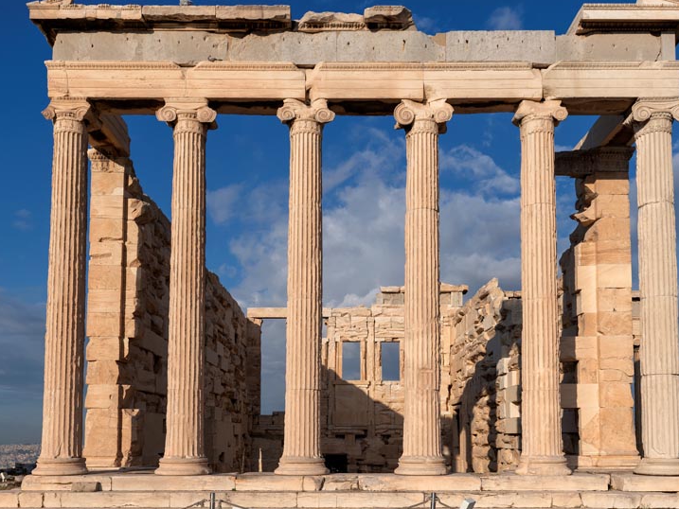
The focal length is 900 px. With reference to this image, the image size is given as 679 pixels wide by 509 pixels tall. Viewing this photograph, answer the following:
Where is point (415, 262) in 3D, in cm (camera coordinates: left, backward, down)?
(-148, -1752, 16)

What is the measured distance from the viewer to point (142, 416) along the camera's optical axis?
20317 mm

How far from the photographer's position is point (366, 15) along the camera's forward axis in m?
17.9

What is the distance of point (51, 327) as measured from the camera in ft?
57.2

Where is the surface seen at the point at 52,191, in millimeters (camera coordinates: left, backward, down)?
(5636, -17878, -1237)

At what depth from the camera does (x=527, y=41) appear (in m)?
18.0

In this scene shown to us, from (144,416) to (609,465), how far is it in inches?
411

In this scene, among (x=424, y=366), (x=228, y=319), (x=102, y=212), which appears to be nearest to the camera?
(x=424, y=366)

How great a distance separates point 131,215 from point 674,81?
39.8 feet

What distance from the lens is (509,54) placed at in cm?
1799

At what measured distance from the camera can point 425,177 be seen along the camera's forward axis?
1771 cm

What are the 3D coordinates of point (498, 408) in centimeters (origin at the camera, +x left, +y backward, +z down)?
(-429, -2408, 415)

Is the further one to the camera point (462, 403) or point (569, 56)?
point (462, 403)

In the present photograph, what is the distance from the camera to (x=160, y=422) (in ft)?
72.3

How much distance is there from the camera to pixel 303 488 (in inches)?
645

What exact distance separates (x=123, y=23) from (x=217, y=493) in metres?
9.29

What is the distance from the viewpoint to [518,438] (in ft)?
70.9

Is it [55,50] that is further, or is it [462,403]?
[462,403]

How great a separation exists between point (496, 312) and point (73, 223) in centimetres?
1185

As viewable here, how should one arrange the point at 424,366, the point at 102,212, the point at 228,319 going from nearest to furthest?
1. the point at 424,366
2. the point at 102,212
3. the point at 228,319

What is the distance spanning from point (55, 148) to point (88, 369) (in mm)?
5008

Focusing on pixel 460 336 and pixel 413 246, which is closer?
pixel 413 246

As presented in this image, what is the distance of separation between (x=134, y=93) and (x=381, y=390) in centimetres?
2334
